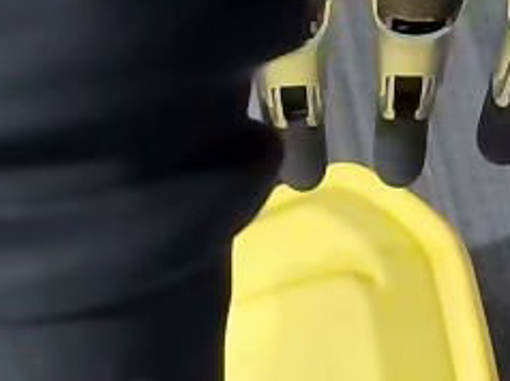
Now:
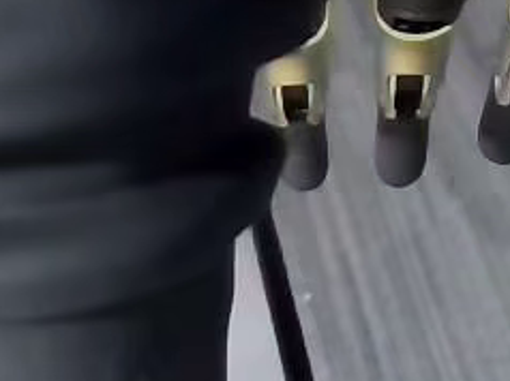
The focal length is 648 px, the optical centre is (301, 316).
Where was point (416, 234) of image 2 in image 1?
hidden
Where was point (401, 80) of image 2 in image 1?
on the gripper
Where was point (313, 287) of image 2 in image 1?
hidden
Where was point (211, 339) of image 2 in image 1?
on the gripper
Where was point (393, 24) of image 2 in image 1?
on the gripper
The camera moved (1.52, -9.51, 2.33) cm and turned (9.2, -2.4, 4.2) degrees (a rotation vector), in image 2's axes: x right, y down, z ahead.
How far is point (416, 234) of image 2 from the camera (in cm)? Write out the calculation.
In image 1: hidden, so can't triangulate
Estimated depth: about 77.2 cm
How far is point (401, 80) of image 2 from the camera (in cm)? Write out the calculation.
In image 1: it moves with the camera, so can't triangulate
Estimated depth: about 16.3 cm
